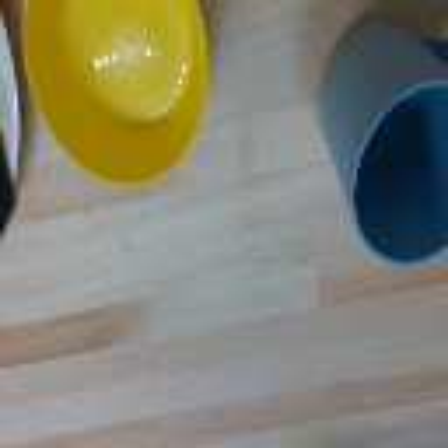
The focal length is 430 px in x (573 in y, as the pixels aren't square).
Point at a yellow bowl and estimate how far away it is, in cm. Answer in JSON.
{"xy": [120, 78], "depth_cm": 29.4}
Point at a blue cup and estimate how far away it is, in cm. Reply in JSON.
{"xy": [400, 148], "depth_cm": 29.5}
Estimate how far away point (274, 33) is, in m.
0.284
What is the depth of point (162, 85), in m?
0.294
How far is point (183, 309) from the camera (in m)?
0.368
